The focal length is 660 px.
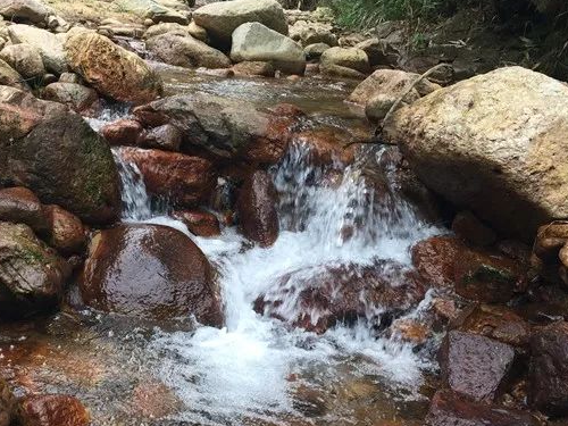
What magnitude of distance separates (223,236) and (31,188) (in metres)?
1.58

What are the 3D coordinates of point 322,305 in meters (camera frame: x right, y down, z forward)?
(0.26, 0.63, 4.57)

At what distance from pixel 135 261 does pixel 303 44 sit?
7433 mm

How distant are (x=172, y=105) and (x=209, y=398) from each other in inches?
111

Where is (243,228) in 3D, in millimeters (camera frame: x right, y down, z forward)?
(-328, 128, 5347)

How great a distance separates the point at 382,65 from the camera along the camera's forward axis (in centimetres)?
1036

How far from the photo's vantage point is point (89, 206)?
447 centimetres

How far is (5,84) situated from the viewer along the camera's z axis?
5.31m

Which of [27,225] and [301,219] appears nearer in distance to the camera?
[27,225]

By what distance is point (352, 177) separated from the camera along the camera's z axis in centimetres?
560

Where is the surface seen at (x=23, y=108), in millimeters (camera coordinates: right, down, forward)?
(-1754, -704, 4356)

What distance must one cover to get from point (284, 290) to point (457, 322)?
1.17m

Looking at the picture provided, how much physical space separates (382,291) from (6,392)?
8.81 feet

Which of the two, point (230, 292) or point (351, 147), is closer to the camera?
point (230, 292)

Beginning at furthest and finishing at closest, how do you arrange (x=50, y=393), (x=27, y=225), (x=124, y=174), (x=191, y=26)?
(x=191, y=26) > (x=124, y=174) > (x=27, y=225) > (x=50, y=393)

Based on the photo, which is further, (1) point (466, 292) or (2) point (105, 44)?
(2) point (105, 44)

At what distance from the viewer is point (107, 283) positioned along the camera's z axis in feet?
13.7

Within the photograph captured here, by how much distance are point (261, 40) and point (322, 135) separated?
3.66m

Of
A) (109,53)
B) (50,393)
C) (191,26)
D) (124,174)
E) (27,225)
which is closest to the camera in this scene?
(50,393)

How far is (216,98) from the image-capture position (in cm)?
627

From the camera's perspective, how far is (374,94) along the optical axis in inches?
294

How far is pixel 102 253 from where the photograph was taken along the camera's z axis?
433 centimetres

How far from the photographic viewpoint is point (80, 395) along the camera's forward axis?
3261 mm
